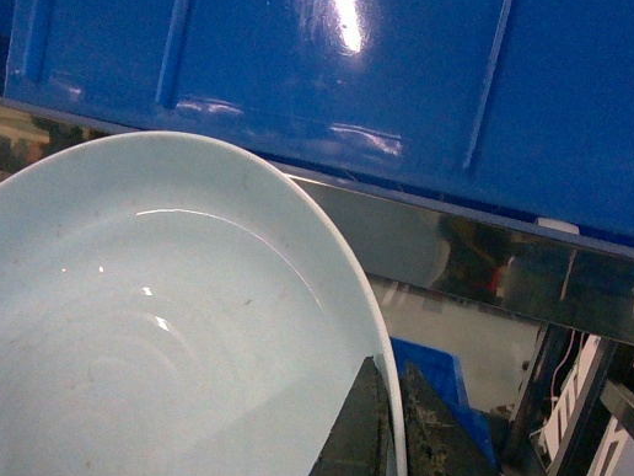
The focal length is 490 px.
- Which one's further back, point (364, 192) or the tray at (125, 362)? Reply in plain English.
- Checking point (364, 192) against the tray at (125, 362), the farther from the camera turns out to be point (364, 192).
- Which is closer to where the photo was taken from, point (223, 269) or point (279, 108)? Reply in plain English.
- In this photo, of point (223, 269) and point (279, 108), the one closer to the camera is point (223, 269).
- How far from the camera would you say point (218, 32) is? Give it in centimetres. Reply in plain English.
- Point (218, 32) appears at a camera distance of 30.3 centimeters.
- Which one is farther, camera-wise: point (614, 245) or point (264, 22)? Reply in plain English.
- Of the two, point (614, 245) and point (264, 22), the farther is point (264, 22).
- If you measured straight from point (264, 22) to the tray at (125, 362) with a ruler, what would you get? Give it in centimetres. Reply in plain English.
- distance from point (264, 22) to the tray at (125, 362) is roughly 22.8 centimeters
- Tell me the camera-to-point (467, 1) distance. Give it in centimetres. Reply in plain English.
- The estimated depth of point (467, 1) from the camera is 25.8 centimeters.
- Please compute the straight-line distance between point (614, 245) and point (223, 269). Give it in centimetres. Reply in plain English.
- The distance separating point (614, 245) and point (223, 269) is roughly 17.8 centimeters.
